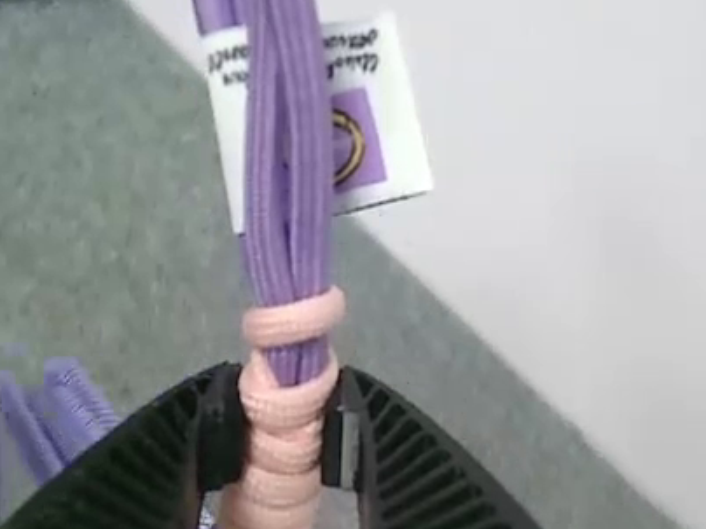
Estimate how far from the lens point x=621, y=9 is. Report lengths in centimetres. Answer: 41.8 centimetres
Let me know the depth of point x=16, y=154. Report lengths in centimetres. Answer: 49.6 centimetres
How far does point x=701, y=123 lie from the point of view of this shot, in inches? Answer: 16.5 inches
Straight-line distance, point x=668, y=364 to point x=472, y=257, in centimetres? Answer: 14.0 centimetres
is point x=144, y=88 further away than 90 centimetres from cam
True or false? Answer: false
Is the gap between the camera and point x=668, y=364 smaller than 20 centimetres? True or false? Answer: false
